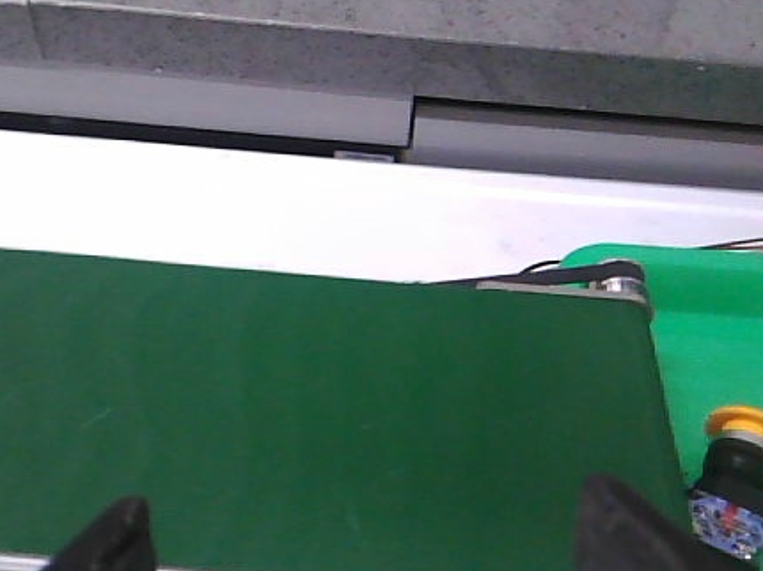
Can you see the roller bracket? -> Yes
Give a pixel on any belt, and its distance along the optical axis in m. Not visible? Then just say 'not visible'. -> column 204, row 391, 0.350 meters
